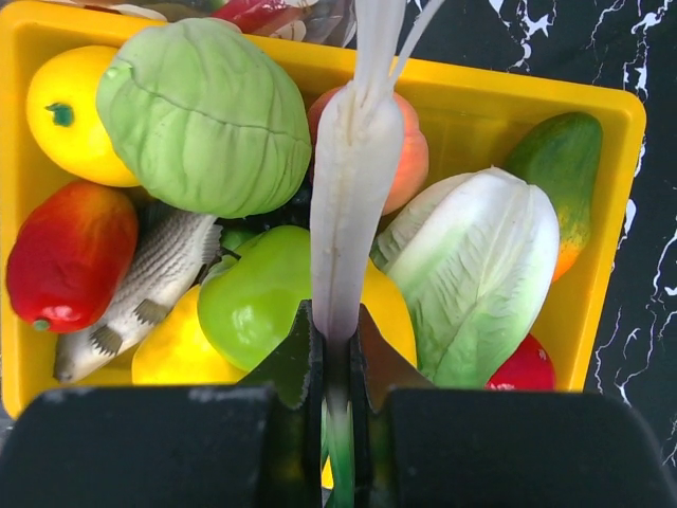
1. the spot at column 290, row 360 vs the spot at column 459, row 341, which is further away
the spot at column 459, row 341
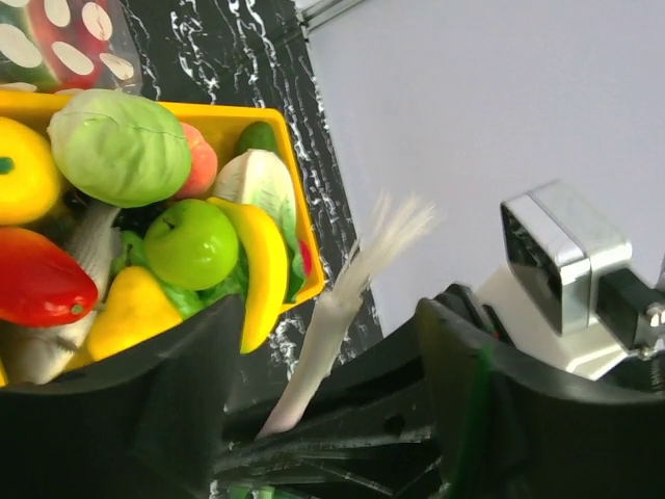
2. the spot at column 183, row 438 vs the spot at column 485, row 22, which is further away
the spot at column 485, row 22
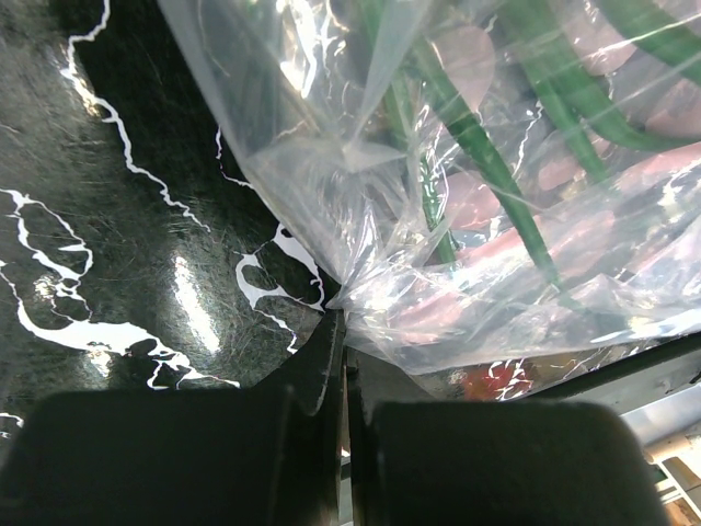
3. the spot at column 678, row 340 vs the spot at column 246, row 152, which is further away
the spot at column 678, row 340
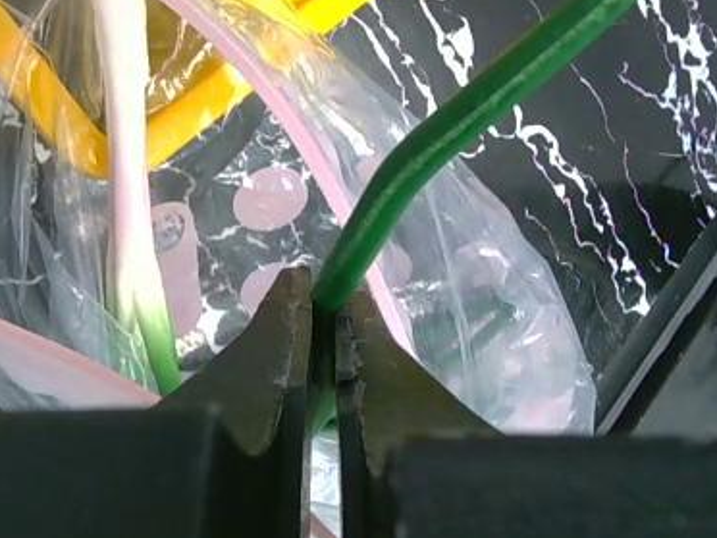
4. the spot at column 644, row 114 vs the spot at column 87, row 253, which is further away
the spot at column 644, row 114
